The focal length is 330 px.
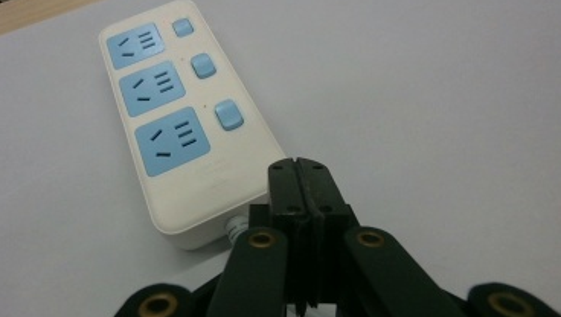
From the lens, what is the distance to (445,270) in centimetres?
16.0

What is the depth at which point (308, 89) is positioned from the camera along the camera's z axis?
22.2 centimetres

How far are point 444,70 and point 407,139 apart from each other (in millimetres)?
63

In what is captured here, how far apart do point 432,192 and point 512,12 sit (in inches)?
6.57

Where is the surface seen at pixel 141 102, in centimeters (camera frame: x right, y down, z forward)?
(-8.0, -3.2, 18.6)

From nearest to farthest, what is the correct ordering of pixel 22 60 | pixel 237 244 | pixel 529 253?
pixel 237 244, pixel 529 253, pixel 22 60

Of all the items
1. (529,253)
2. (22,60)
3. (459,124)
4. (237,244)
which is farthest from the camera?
(22,60)

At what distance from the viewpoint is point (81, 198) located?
0.627 ft

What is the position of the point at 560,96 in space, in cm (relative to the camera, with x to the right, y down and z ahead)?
(17.0, -3.8, 20.7)

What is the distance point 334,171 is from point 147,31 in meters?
0.154

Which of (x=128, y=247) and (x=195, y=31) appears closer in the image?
(x=128, y=247)

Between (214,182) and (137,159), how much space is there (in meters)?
0.044

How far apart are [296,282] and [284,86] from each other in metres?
0.165

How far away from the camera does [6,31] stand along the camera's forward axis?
318 mm

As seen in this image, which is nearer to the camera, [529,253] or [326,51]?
[529,253]

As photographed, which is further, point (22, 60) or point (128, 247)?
point (22, 60)

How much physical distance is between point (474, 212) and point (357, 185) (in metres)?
0.060

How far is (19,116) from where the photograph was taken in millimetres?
228

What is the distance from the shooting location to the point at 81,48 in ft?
0.859

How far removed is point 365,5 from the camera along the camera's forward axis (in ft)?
0.861

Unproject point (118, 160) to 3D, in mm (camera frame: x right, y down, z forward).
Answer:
(-102, 1, 203)

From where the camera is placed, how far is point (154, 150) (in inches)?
6.67

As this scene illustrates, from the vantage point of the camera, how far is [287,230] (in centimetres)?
8.1
